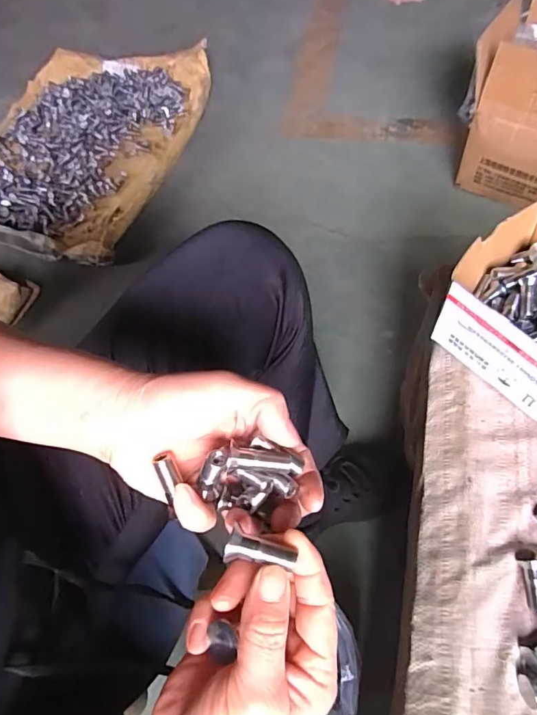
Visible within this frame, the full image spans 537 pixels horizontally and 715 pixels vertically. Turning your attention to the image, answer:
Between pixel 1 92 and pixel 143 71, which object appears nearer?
pixel 143 71

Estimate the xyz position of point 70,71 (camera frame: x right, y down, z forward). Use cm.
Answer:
(-54.7, -79.0, 140.7)

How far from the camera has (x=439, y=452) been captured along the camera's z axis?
39.9 cm

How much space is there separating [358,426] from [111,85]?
3.912 feet

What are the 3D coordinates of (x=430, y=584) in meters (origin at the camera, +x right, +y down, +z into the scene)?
(0.127, 0.178, 0.344)

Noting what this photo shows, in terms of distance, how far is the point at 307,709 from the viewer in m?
0.198

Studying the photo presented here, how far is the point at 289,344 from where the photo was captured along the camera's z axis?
421 mm

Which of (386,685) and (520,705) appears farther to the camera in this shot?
(386,685)

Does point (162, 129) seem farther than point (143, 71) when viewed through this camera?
No

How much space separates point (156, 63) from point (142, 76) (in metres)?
0.059

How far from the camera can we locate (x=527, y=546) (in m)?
0.344

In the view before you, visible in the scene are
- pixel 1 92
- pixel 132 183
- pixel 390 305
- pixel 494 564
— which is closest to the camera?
pixel 494 564

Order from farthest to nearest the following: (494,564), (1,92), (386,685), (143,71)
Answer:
(1,92)
(143,71)
(386,685)
(494,564)

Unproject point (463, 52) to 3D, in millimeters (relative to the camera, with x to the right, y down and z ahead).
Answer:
(544, -834, 1317)

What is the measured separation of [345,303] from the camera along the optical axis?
2.956ft

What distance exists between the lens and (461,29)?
53.54 inches

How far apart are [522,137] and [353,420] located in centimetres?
62.2

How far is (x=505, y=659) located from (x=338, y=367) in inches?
21.44

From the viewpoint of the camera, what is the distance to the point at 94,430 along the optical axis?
0.849 feet

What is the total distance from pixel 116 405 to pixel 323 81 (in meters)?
1.422

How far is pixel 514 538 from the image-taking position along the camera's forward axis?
34.9 cm

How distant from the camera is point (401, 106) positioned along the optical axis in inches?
52.15

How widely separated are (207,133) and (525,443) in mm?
1097
